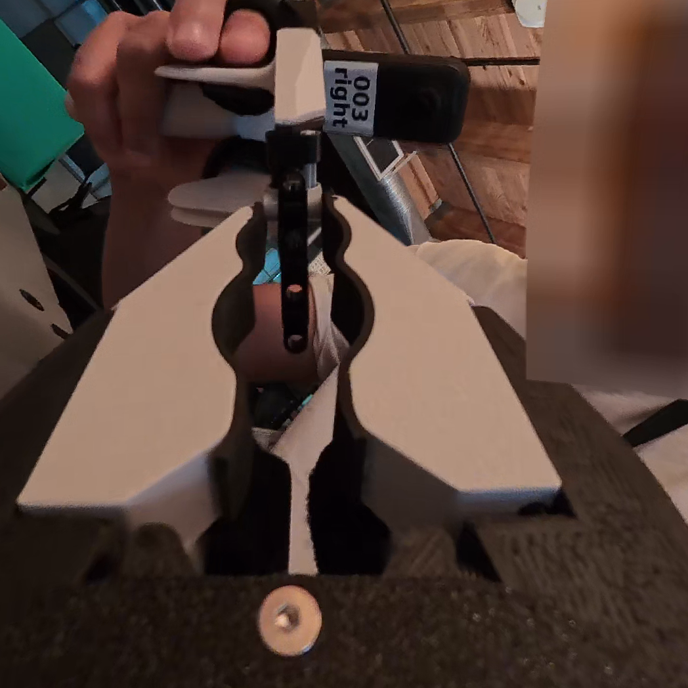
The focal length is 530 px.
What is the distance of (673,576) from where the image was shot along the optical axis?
0.215 ft

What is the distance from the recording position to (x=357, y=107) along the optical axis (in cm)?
27.1

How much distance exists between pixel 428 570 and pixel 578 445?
0.094 ft

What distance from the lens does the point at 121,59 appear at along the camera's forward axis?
209 millimetres

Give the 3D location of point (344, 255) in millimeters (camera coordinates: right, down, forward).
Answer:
(0, -20, 108)

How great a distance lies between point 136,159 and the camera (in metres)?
0.256

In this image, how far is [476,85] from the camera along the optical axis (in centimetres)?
385.8

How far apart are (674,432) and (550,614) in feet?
1.127

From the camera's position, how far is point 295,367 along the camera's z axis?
49.0 cm

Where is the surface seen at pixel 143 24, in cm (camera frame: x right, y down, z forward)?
(-9.1, -14.6, 21.0)

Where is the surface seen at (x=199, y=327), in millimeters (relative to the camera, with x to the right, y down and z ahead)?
(-25, -4, 89)

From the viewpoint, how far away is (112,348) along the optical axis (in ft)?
0.276

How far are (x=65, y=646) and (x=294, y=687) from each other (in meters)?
0.021

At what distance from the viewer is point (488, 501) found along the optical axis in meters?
0.070

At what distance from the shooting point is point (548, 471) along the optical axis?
7.4 cm
